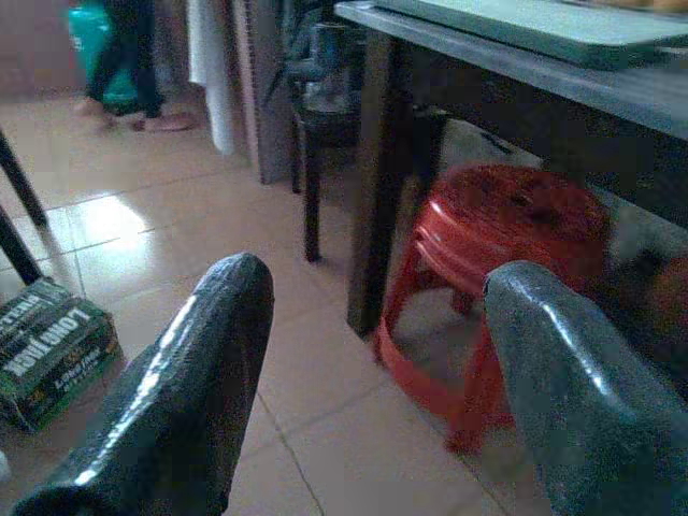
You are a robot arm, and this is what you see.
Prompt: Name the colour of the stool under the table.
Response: The stool is red.

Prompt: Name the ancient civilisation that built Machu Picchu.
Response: The Inca

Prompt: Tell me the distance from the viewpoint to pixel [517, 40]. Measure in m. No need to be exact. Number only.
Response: 0.46

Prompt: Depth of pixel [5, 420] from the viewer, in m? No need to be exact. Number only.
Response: 0.80

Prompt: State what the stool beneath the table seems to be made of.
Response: It seems to be made of plastic.

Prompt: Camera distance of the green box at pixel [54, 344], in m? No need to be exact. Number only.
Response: 0.80

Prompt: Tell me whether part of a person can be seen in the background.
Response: Yes, someone's legs and feet.

